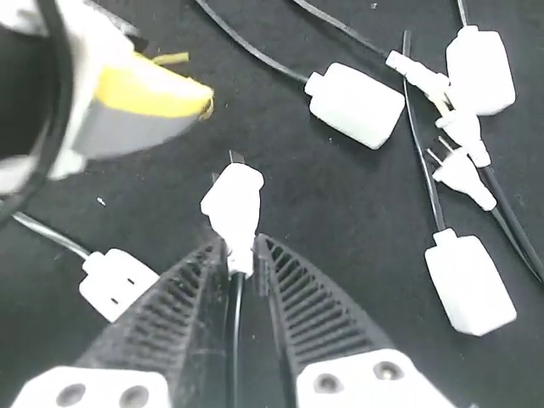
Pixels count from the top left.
the surface at 84,329 camera distance: 20.1cm
estimated depth of the surface at 57,245: 20.6cm
the surface at 193,212 depth value: 21.8cm
the surface at 142,195 distance from lens: 21.6cm
the surface at 521,38 distance from lens: 26.2cm
closer to viewer the surface at 473,155 vs the surface at 280,309: The surface at 280,309
spatial distance the surface at 193,212 to the surface at 280,309: 13.0cm
